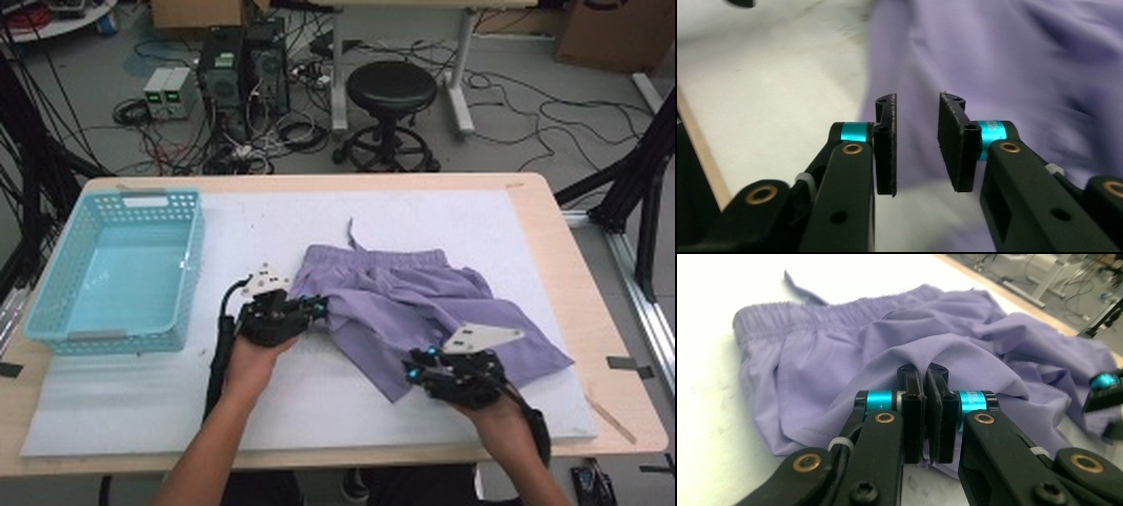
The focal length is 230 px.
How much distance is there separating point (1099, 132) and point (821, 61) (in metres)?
0.21

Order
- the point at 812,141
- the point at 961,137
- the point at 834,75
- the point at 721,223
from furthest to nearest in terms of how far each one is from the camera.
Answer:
the point at 834,75, the point at 812,141, the point at 961,137, the point at 721,223

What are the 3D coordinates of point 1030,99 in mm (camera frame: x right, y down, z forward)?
(93, -19, 162)

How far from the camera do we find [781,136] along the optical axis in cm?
16.0

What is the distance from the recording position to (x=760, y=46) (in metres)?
0.22

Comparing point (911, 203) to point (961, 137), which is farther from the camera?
point (911, 203)

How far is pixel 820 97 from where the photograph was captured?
176 millimetres

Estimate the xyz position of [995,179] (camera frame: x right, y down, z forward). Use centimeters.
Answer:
(3.0, 1.7, 7.2)

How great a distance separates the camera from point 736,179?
14.5cm

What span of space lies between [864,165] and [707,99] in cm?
19.4

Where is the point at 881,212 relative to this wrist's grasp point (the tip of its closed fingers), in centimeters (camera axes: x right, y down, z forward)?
(-1.9, 4.1, 1.3)

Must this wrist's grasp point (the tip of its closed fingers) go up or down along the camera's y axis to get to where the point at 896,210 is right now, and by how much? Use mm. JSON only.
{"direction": "down", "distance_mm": 40}

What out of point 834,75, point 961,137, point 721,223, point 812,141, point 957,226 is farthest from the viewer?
point 834,75

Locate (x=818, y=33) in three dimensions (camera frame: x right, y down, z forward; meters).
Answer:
(-0.079, -0.091, 0.222)

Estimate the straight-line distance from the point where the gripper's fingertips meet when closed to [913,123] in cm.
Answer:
4.3

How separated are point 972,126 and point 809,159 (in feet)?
0.36

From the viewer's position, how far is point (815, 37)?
0.22 metres

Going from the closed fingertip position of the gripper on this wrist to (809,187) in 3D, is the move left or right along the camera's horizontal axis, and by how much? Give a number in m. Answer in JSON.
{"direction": "left", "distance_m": 0.036}

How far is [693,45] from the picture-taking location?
9.06 inches

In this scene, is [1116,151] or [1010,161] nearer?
[1010,161]

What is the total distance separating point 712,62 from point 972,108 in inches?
9.35

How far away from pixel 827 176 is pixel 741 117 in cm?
15.0

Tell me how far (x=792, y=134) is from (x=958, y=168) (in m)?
0.12

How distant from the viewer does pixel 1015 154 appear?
0.07 m

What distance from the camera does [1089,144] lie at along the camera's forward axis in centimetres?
13.9

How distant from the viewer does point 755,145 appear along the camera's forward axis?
15.8 centimetres

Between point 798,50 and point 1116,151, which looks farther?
point 798,50
